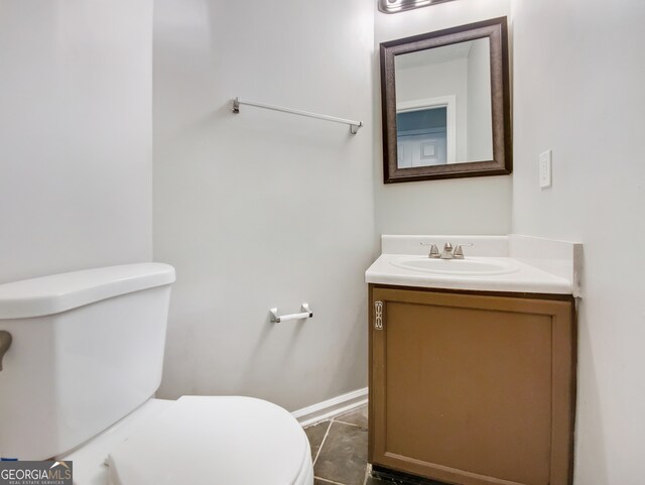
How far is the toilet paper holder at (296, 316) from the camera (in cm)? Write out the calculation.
Opposite edges: (269, 316), (311, 310)
True span ≈ 18.5 cm
Span in pixels = √((311 − 269)² + (316 − 310)²) = 42 px
Focal length ≈ 260 px
Depth = focal length × true span ÷ span in pixels = 260 × 18.5 ÷ 42 = 114.5 cm
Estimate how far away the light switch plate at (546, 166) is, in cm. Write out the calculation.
Opposite edges: (545, 150), (545, 188)
True span ≈ 12.8 cm
Span in pixels = 188 − 150 = 38 px
Depth = focal length × true span ÷ span in pixels = 260 × 12.8 ÷ 38 = 87.6 cm
